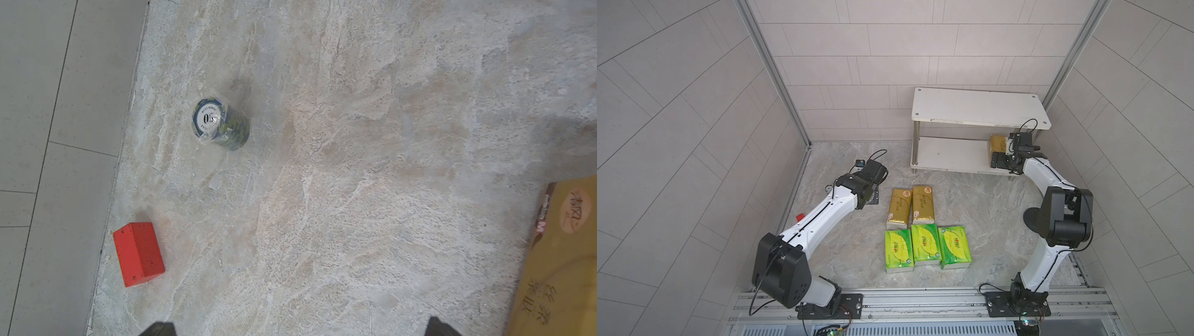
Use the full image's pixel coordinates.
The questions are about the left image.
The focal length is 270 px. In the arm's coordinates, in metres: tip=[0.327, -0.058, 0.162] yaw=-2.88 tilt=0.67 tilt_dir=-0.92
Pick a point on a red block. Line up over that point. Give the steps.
Red block: pixel (138, 253)
Spot straight below the gripper: (352, 262)
Offset right in the picture ≈ -0.216 m
Offset up in the picture ≈ 0.004 m
Picture right, in the arm's axes = (cos(yaw), sin(yaw)) = (cos(-2.88), sin(-2.88)) = (-0.966, -0.259)
Picture up, in the arm's axes = (-sin(yaw), cos(yaw)) = (0.259, -0.966)
Move = offset right × picture right + offset up × picture up = -0.216 × (-0.966, -0.259) + 0.004 × (0.259, -0.966) = (0.210, 0.052) m
Target = tip + move = (0.327, -0.058) + (0.210, 0.052) = (0.537, -0.006) m
Distance to move = √(0.210² + 0.052²) = 0.216 m
Lined up before the move (within 0.02 m)? 0.216 ≥ 0.02, so no
